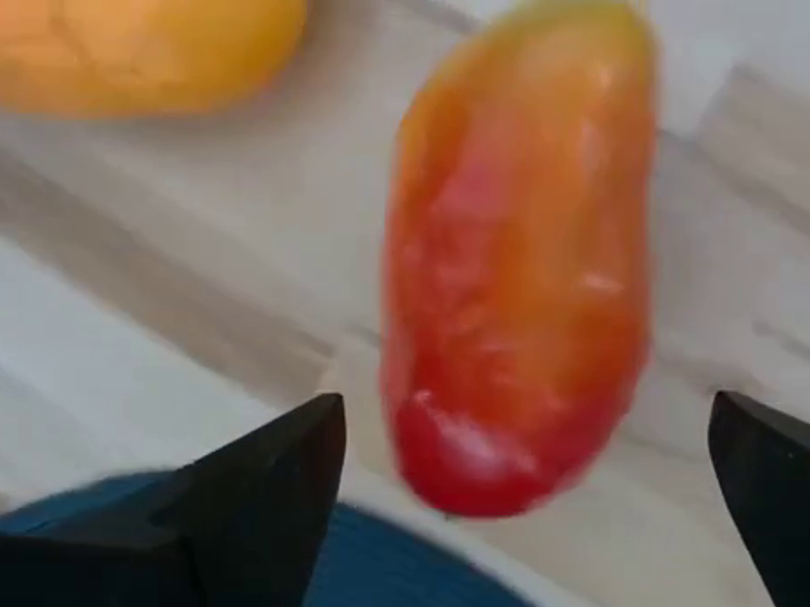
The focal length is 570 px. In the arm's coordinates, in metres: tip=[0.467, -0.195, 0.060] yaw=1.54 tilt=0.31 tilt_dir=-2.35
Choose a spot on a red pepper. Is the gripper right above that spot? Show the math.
Red pepper: pixel (521, 265)
Spot straight below the gripper: (563, 353)
Error right in the picture ≈ -0.004 m
Error up in the picture ≈ 0.029 m
Picture right, in the arm's axes = (cos(yaw), sin(yaw)) = (cos(1.54), sin(1.54)) = (0.031, 1.000)
Picture up, in the arm's axes = (-sin(yaw), cos(yaw)) = (-1.000, 0.031)
Move = error right × picture right + error up × picture up = -0.004 × (0.031, 1.000) + 0.029 × (-1.000, 0.031) = (-0.029, -0.003) m
New position = tip + move = (0.467, -0.195) + (-0.029, -0.003) = (0.438, -0.198) m
Length of the move = √((-0.029)² + (-0.003)²) = 0.029 m
Lined up (within 0.02 m)? 0.029 ≥ 0.02, so no
